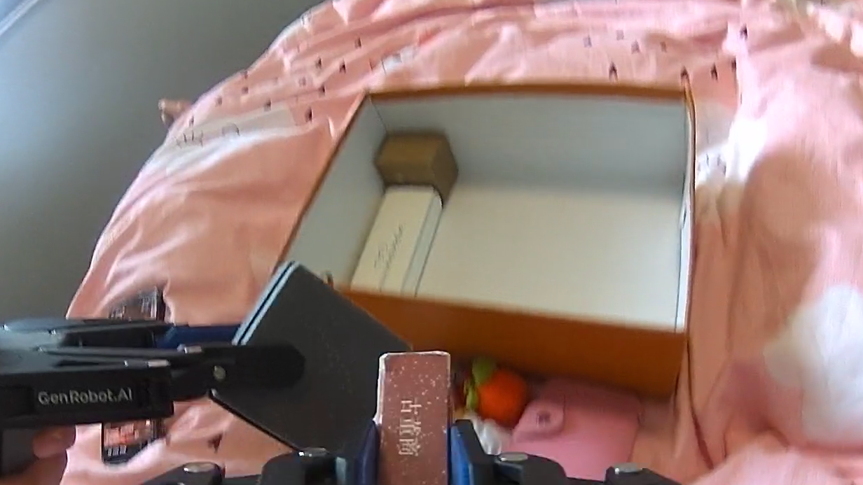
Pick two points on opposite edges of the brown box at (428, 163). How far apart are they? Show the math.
Physical size ≈ 8.2 cm
Edges: (378, 150), (458, 172)
Size in pixels = √((458 − 378)² + (172 − 150)²) = 83 px
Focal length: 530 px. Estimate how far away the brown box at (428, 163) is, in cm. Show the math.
Distance = focal length × physical size ÷ size in pixels = 530 × 8.2 ÷ 83 = 52.4 cm
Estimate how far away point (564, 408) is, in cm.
34.8
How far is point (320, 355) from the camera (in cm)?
23.4
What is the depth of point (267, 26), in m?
1.633
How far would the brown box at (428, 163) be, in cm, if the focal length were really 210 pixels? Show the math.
Distance = focal length × physical size ÷ size in pixels = 210 × 8.2 ÷ 83 = 20.7 cm
